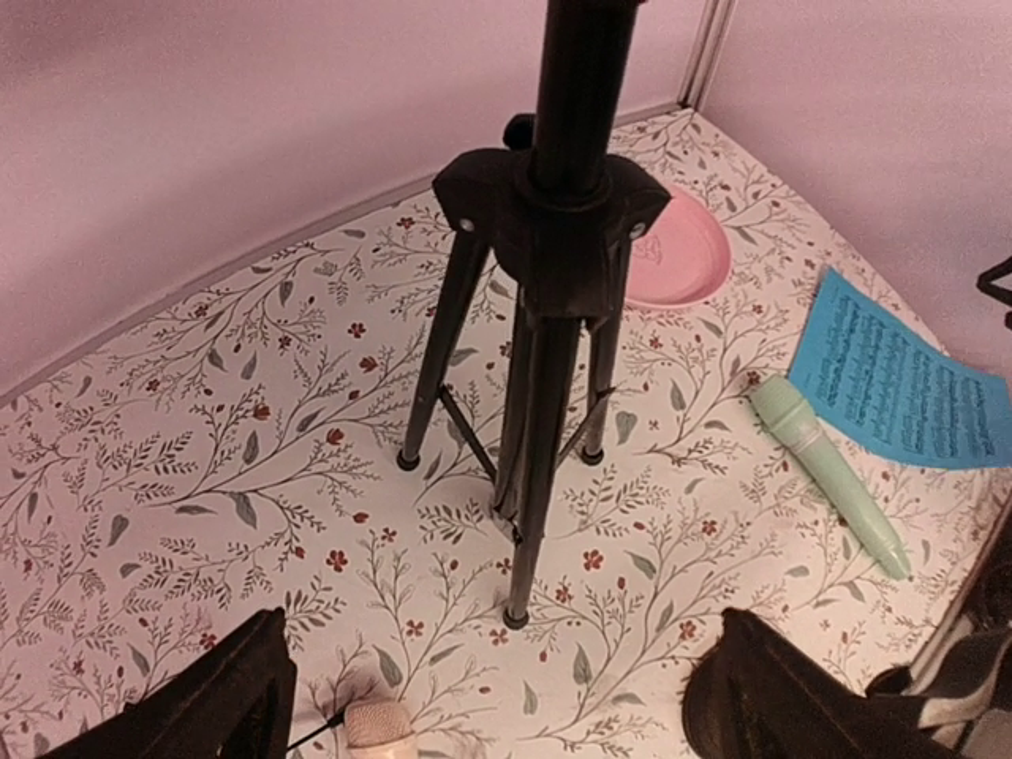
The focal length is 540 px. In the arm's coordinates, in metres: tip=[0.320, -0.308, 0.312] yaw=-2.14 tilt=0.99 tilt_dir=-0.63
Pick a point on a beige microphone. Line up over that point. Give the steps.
Beige microphone: at (377, 726)
Going straight down, the gripper lands at: (469, 659)
Offset right in the image ≈ -0.061 m
Offset up in the image ≈ -0.050 m
Image right, in the arm's axes = (cos(yaw), sin(yaw)) = (cos(-2.14), sin(-2.14)) = (-0.539, -0.842)
Image up, in the arm's axes = (-sin(yaw), cos(yaw)) = (0.842, -0.539)
Move = offset right × image right + offset up × image up = -0.061 × (-0.539, -0.842) + (-0.050) × (0.842, -0.539) = (-0.009, 0.078) m
Target = tip + move = (0.320, -0.308) + (-0.009, 0.078) = (0.311, -0.230) m
Distance to move = √((-0.009)² + 0.078²) = 0.079 m
Lined up before the move (within 0.02 m)? 0.079 ≥ 0.02, so no
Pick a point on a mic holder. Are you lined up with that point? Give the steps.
Mic holder: at (560, 209)
Going straight down, the gripper lands at: (469, 659)
Offset right in the image ≈ 0.014 m
Offset up in the image ≈ 0.101 m
Image right, in the arm's axes = (cos(yaw), sin(yaw)) = (cos(-2.14), sin(-2.14)) = (-0.539, -0.842)
Image up, in the arm's axes = (-sin(yaw), cos(yaw)) = (0.842, -0.539)
Move = offset right × image right + offset up × image up = 0.014 × (-0.539, -0.842) + 0.101 × (0.842, -0.539) = (0.077, -0.066) m
Target = tip + move = (0.320, -0.308) + (0.077, -0.066) = (0.397, -0.374) m
Distance to move = √(0.077² + (-0.066)²) = 0.101 m
Lined up (within 0.02 m)? 0.101 ≥ 0.02, so no
